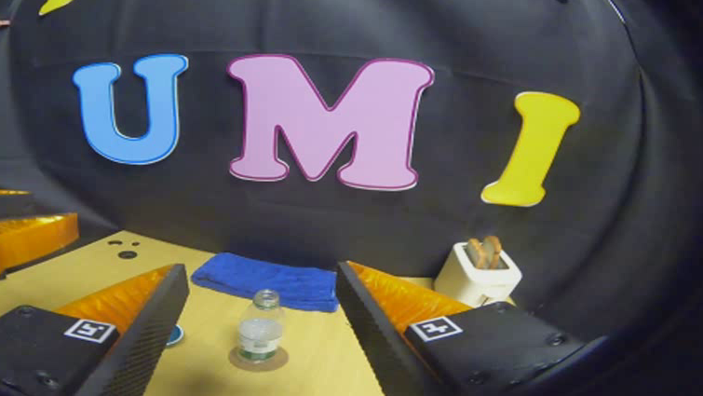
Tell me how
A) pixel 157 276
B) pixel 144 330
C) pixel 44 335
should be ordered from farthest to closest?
pixel 157 276, pixel 144 330, pixel 44 335

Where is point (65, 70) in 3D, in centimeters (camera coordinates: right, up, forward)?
(-71.8, 39.4, 47.3)

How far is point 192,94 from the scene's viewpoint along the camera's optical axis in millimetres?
583

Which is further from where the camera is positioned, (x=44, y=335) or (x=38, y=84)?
(x=38, y=84)

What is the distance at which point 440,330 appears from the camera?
0.086 meters

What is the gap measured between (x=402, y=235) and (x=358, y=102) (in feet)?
1.179

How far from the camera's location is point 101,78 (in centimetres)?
53.5

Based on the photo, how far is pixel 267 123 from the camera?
0.616 meters

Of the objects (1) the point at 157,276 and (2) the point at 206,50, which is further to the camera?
(2) the point at 206,50

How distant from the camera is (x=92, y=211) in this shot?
25.03 inches

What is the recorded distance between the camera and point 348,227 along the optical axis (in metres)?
0.723

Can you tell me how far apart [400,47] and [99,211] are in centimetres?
90.8

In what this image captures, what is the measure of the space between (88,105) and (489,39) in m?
1.000

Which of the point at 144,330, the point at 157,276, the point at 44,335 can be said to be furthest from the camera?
the point at 157,276

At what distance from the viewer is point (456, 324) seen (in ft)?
0.291

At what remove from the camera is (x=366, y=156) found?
0.653 m

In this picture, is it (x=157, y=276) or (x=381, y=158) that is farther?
(x=381, y=158)

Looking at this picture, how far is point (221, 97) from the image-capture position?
1.936 ft

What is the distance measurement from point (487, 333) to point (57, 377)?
0.119 meters

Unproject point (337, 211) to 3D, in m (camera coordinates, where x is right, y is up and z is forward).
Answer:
(-0.030, -0.035, 0.706)

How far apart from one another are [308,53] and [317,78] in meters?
0.063

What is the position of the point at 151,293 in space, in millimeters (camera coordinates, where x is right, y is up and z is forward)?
(-76, -45, 97)

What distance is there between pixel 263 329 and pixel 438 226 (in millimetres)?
488
